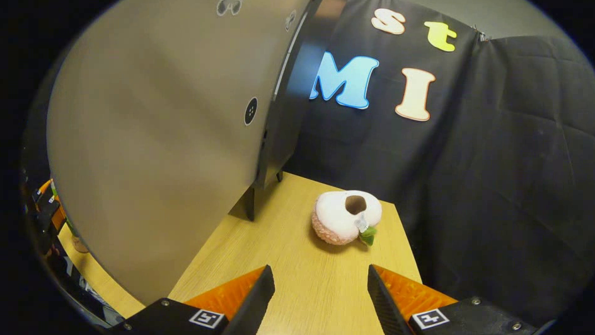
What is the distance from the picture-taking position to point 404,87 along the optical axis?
742mm

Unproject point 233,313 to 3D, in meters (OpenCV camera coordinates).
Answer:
(-0.036, 0.083, 0.075)

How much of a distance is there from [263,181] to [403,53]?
2.976 ft

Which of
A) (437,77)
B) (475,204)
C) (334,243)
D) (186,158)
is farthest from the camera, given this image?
(437,77)

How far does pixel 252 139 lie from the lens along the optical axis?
320mm

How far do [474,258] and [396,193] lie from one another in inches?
19.11

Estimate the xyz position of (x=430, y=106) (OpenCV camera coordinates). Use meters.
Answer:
(0.585, -0.323, 0.728)

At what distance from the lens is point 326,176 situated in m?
0.852

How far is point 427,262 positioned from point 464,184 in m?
0.421

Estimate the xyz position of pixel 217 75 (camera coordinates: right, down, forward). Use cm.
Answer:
(-7.5, -9.6, 15.8)

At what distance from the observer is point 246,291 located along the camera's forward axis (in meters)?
0.100

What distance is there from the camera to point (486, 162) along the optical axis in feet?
1.707

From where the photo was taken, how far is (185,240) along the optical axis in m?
0.179

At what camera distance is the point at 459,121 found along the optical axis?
2.228ft

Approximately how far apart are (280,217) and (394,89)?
2.470 feet

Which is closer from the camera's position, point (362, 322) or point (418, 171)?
point (362, 322)

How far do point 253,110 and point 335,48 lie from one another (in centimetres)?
74.0

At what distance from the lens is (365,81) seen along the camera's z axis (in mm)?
750

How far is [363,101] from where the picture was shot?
2.511 ft

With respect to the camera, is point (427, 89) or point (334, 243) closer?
point (334, 243)

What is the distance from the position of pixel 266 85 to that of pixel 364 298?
45.2cm

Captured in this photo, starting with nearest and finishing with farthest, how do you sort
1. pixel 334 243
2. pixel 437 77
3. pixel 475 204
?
pixel 334 243 < pixel 475 204 < pixel 437 77

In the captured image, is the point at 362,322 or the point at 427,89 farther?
the point at 427,89
